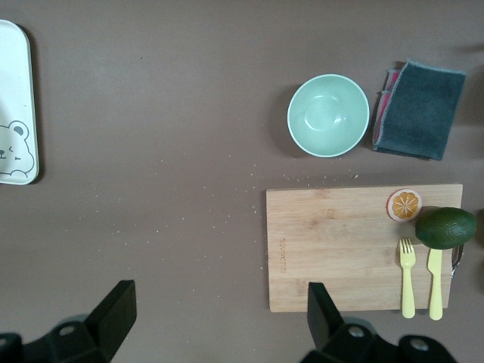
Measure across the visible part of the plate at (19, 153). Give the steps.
Physical size ~ 25.8 cm
Opposite edges: (19, 27), (19, 184)
Size in the image = 184 - 27 = 157 px
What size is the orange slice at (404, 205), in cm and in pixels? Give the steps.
Physical size ~ 5.8 cm
Opposite edges: (387, 205), (421, 205)
Size in the image = 421 - 387 = 34 px
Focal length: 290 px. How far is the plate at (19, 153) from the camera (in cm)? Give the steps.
Distance from the camera = focal length * physical size / size in the image = 290 * 25.8 / 157 = 47.7 cm
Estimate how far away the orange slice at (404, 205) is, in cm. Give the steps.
Distance from the camera = focal length * physical size / size in the image = 290 * 5.8 / 34 = 49.5 cm
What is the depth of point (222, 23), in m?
0.451
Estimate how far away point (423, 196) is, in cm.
48.9
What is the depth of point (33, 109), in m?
0.489
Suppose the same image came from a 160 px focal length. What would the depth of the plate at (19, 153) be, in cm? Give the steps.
Distance from the camera = focal length * physical size / size in the image = 160 * 25.8 / 157 = 26.3 cm
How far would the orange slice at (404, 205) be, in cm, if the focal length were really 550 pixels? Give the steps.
Distance from the camera = focal length * physical size / size in the image = 550 * 5.8 / 34 = 93.8 cm
